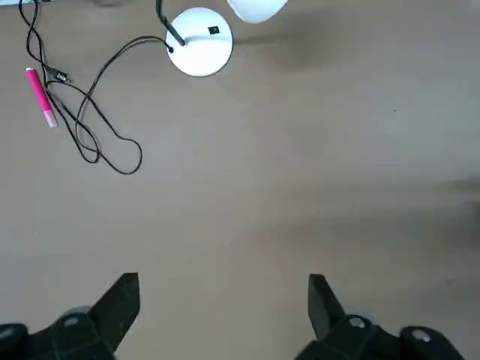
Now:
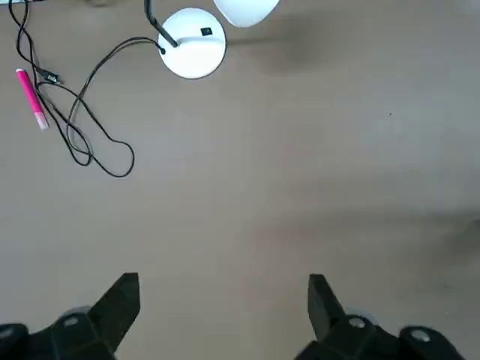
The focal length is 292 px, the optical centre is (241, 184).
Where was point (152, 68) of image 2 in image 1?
[160, 67]
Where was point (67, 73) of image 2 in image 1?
[77, 72]
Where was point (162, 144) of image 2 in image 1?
[170, 141]
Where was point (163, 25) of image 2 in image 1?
[172, 24]
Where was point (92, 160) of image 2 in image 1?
[100, 157]
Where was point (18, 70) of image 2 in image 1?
[27, 69]
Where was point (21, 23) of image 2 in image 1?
[31, 23]
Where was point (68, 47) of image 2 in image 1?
[77, 46]
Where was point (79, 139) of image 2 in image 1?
[88, 137]
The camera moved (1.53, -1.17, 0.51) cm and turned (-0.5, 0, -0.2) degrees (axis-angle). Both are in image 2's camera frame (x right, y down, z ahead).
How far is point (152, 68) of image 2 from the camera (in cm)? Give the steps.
Match in image 1: (160, 67)
Lens distortion: small
Corrected for the turn = (160, 67) rotated by (0.5, 0, 0.2) degrees = (160, 64)
Disparity in x = 160 - 152 = 8 px, too small to triangulate
Estimated depth ≈ 61.4 cm
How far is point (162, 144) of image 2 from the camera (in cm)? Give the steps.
Match in image 1: (170, 141)
Lens distortion: small
Corrected for the turn = (170, 141) rotated by (0.5, 0, 0.2) degrees = (170, 138)
Disparity in x = 170 - 162 = 8 px, too small to triangulate
Estimated depth ≈ 62.6 cm
